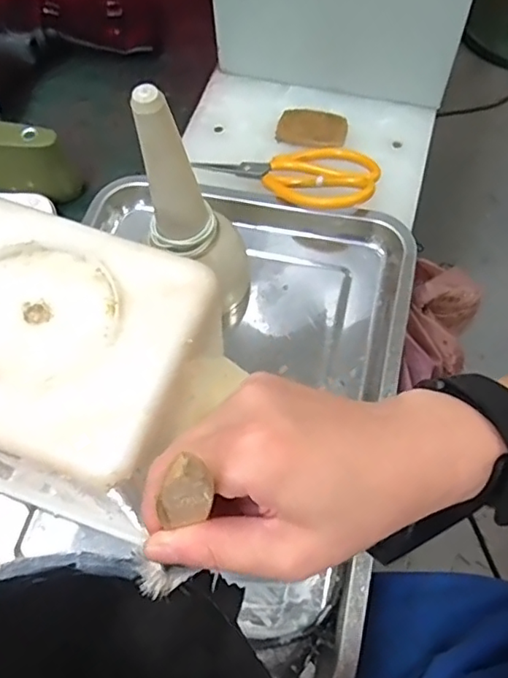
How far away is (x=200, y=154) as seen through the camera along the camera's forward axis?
580mm

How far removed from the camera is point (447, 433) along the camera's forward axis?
22.1cm

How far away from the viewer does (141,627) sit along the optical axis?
26.5 cm

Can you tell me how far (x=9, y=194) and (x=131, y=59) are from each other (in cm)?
23.6

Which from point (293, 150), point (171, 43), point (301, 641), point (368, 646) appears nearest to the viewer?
point (301, 641)

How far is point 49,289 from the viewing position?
0.992ft

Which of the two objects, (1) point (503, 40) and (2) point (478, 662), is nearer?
(2) point (478, 662)

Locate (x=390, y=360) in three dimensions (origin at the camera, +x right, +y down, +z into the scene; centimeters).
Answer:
(10.4, 1.7, 44.1)

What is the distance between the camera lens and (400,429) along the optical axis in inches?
8.63

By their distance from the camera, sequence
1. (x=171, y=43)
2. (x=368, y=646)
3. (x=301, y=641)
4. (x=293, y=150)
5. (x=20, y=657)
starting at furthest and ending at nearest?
(x=171, y=43), (x=293, y=150), (x=368, y=646), (x=301, y=641), (x=20, y=657)

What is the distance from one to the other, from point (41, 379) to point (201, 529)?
0.12m

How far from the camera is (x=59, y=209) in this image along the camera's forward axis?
1.998ft

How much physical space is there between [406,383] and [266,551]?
3.300 ft

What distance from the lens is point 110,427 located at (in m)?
0.27

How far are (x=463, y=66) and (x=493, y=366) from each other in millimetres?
1034

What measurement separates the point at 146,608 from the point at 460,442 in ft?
0.54

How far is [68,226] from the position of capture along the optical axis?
321 millimetres

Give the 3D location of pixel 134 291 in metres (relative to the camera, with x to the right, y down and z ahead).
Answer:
(-0.062, -0.025, 0.302)

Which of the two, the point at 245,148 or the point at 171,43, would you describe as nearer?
the point at 245,148

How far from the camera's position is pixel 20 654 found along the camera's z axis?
23.2 cm

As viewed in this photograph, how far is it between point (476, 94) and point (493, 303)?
30.11 inches

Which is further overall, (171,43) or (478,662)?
(171,43)

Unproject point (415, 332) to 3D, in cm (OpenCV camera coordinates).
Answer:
(33.0, -1.3, 117.6)
